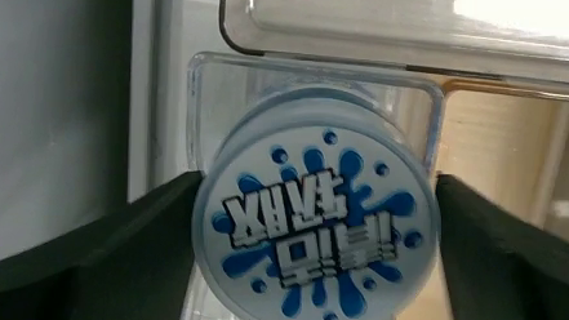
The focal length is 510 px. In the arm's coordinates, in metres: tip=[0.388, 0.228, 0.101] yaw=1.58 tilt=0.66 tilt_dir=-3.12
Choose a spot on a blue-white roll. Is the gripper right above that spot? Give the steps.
Blue-white roll: pixel (316, 245)
Going straight down, the gripper lands at: (314, 185)
Offset right in the picture ≈ 0.001 m
Offset up in the picture ≈ -0.009 m
Picture right, in the arm's axes = (cos(yaw), sin(yaw)) = (cos(1.58), sin(1.58)) = (-0.009, 1.000)
Picture up, in the arm's axes = (-sin(yaw), cos(yaw)) = (-1.000, -0.009)
Move = offset right · picture right + offset up · picture up = 0.001 · (-0.009, 1.000) + (-0.009) · (-1.000, -0.009) = (0.009, 0.001) m
New position = tip + move = (0.388, 0.228) + (0.009, 0.001) = (0.397, 0.229) m
Length of the move = √(0.009² + 0.001²) = 0.009 m
Lined up (within 0.02 m)? 0.009 < 0.02, so yes
